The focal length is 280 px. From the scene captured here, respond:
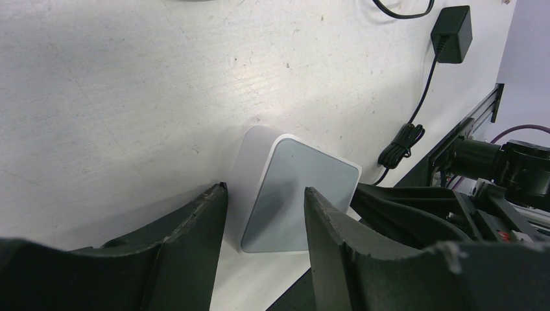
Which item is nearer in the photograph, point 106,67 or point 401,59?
point 106,67

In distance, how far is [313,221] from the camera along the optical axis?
109 mm

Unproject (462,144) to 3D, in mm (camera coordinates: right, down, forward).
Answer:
(297, -23, 437)

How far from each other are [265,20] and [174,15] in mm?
49

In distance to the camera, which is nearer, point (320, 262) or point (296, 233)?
point (320, 262)

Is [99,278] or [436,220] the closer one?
[99,278]

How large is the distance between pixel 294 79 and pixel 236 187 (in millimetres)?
73

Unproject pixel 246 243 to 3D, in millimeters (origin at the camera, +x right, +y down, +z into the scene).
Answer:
(-14, 44, 145)

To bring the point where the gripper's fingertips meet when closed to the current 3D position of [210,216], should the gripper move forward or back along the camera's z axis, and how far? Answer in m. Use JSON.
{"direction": "back", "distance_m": 0.034}

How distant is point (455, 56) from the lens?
0.29 metres

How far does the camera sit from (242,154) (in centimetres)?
15.1

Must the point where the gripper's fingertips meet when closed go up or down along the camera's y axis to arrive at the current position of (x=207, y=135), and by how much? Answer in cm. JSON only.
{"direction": "up", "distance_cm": 2.8}

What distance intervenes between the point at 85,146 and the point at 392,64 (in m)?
0.24

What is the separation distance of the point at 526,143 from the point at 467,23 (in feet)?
0.74

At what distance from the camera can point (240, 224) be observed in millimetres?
144

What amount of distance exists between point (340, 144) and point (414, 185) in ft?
0.73

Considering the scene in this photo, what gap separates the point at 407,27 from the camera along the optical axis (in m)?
0.25

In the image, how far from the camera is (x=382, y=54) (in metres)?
0.23

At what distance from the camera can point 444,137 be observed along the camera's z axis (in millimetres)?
428

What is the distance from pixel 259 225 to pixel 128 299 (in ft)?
0.30

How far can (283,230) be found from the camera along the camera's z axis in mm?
163

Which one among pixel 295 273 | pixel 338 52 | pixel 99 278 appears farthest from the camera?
pixel 295 273

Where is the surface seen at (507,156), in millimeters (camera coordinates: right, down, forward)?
(330, -4, 390)

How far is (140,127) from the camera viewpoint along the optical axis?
0.11 metres

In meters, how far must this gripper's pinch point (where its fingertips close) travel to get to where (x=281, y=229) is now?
0.03

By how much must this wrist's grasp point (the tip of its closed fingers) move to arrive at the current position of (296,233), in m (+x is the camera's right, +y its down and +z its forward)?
(0.019, 0.029, 0.023)

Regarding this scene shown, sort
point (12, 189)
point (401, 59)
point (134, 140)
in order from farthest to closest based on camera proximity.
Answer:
point (401, 59) → point (134, 140) → point (12, 189)
